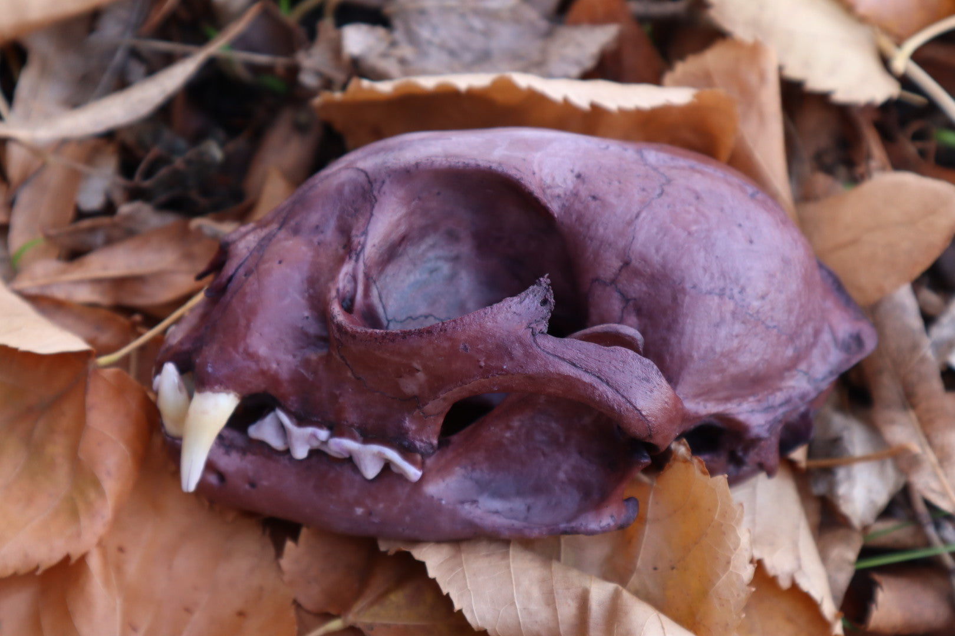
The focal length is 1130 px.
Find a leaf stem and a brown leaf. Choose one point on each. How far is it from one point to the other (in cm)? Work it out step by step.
Leaf stem: at (151, 332), depth: about 16.2 cm
Brown leaf: at (533, 108), depth: about 16.5 cm
Gap in the image plane: about 6.4 cm
Depth gap = 16.5 - 16.2 = 0.3 cm
Total distance = sqrt(gap in the image plane^2 + depth gap^2) = sqrt(6.4^2 + 0.3^2) = 6.4 cm
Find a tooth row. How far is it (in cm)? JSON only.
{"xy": [267, 429], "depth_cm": 13.6}
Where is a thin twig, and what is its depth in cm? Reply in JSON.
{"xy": [194, 49], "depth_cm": 18.4}
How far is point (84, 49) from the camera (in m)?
0.183
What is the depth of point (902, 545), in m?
0.165
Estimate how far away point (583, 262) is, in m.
0.135
